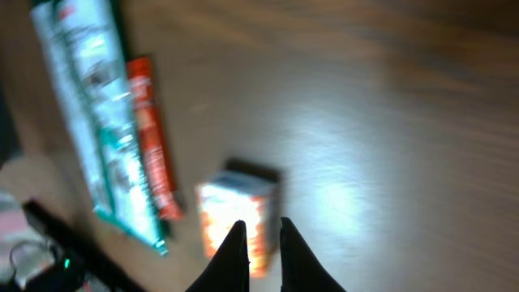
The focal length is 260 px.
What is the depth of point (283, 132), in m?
0.17
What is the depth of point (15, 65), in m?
0.35
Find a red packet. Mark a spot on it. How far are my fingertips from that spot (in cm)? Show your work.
Where the fingertips would meet: pixel (256, 241), depth: about 9.5 cm
Red packet: pixel (154, 148), depth: about 23.8 cm
Ahead = object depth - fingertip depth = 23.8 - 9.5 = 14.3 cm
Right of the fingertips: about -9.3 cm
Down from the fingertips: about -3.1 cm
Total distance = sqrt(ahead^2 + right^2 + down^2) = sqrt(14.3^2 + (-9.3)^2 + (-3.1)^2) = 17.3 cm
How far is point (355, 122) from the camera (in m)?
0.15
